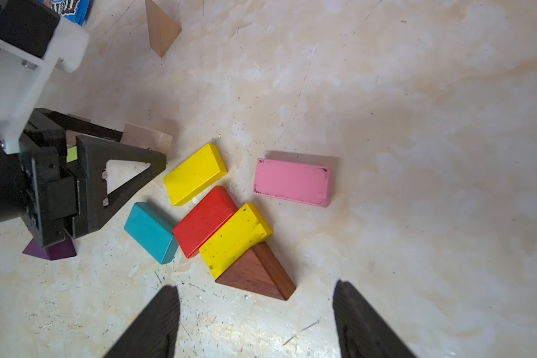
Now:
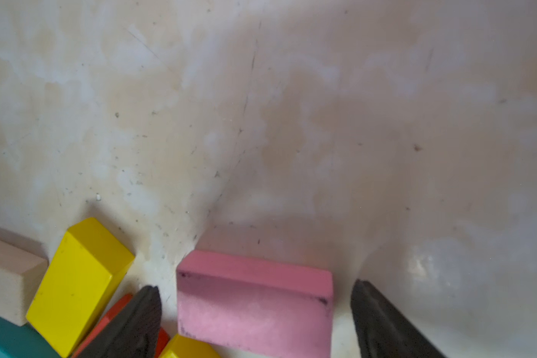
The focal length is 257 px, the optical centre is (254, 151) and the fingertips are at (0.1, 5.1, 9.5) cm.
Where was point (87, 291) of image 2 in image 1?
[204, 172]
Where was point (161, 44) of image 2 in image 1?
[266, 69]
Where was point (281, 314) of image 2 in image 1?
[304, 177]
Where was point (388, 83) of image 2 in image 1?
[360, 86]
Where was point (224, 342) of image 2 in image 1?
[275, 195]
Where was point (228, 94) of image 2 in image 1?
[292, 90]
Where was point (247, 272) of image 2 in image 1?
[291, 161]
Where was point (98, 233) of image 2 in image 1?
[216, 149]
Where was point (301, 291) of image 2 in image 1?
[315, 165]
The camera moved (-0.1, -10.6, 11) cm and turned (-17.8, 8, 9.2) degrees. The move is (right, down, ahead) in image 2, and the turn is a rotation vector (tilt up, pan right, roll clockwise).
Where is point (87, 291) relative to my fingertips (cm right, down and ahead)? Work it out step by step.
Same point in image 1: (204, 172)
Lens distortion: small
Without the rotation = (204, 172) rotated by (17.8, -8, -9.2) degrees = (162, 102)
Disparity in y = 102 - 291 = -189 px
Pixels from centre = 102 - 151 = -49 px
Depth = (focal length * move down - pixels from centre * move ahead) / disparity = (257 * (-10.6) - (-49) * 11) / (-189) = (-2724.2 - (-539)) / (-189) = -2185.2 / (-189) = 11.6 cm
Right of the camera ≈ -7.6 cm
Down from the camera ≈ 5.9 cm
Offset = (right, down, depth) - fingertips = (-7.6, 5.9, 11.6) - (0.1, 5.1, 9.5) = (-7.7, 0.8, 2.1) cm
Would closing now pinch that exact spot? no
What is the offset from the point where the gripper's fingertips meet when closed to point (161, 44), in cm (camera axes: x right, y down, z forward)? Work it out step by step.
Same point in image 1: (266, 69)
Lens distortion: small, but non-square pixels can throw off triangulation
Depth by eye ≈ 10.9 cm
Right of the camera ≈ -4.0 cm
Down from the camera ≈ -4.2 cm
Offset = (right, down, depth) - fingertips = (-4.0, -4.2, 10.9) - (0.1, 5.1, 9.5) = (-4.1, -9.3, 1.4) cm
Would closing now pinch that exact spot? no
